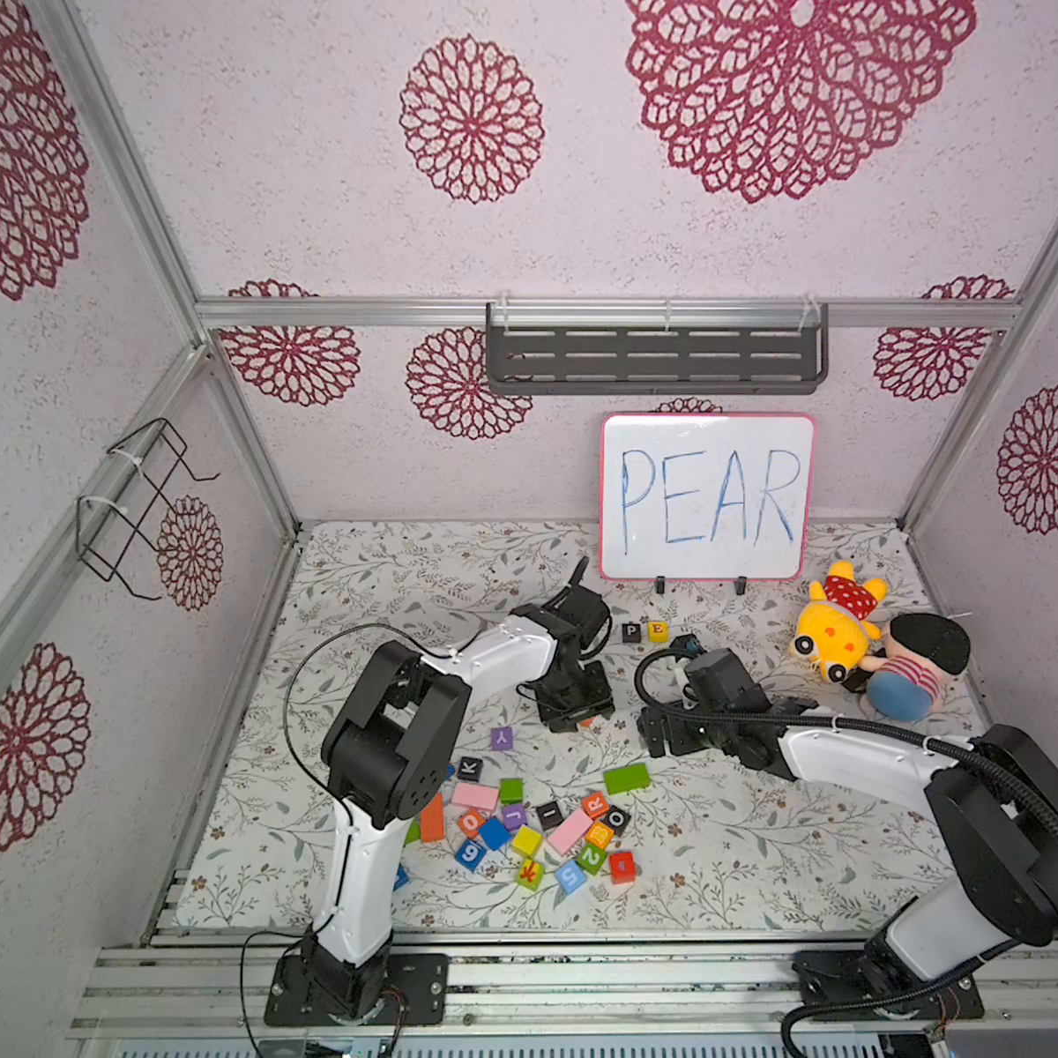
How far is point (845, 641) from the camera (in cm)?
98.8
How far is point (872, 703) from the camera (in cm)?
98.7
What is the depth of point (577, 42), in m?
0.723
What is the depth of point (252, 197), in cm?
84.5
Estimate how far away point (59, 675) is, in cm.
72.6
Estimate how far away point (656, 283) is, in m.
0.935
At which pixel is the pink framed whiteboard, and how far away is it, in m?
(685, 496), 1.086 m
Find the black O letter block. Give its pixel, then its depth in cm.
(616, 817), 87.2 cm
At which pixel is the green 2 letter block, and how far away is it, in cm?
(591, 858), 83.9 cm
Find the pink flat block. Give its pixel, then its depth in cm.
(480, 795), 89.4 cm
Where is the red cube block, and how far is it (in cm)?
(623, 868), 82.1 cm
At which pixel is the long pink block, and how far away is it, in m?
(573, 827), 0.870 m
